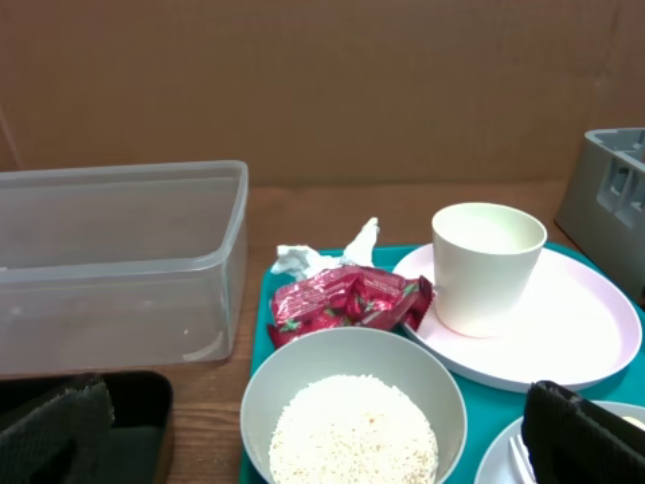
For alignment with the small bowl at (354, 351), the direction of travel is right.
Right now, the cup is 277mm from the gripper tips.
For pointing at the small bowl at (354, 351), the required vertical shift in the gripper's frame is down.
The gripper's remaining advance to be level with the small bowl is 154mm.
